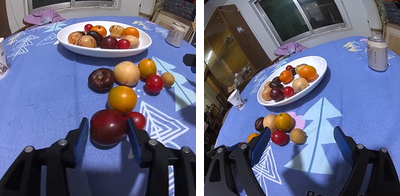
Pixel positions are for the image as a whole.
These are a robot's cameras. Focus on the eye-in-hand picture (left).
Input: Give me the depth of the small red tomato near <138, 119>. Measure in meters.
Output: 0.124 m
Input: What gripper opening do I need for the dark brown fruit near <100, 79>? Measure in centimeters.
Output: 4.1 cm
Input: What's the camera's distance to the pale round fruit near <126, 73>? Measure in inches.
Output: 6.9 in
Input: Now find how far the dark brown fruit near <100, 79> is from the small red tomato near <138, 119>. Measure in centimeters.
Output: 8.2 cm
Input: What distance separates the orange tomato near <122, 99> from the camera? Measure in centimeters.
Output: 13.1 cm
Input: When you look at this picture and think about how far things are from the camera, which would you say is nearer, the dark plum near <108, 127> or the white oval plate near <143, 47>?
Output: the dark plum
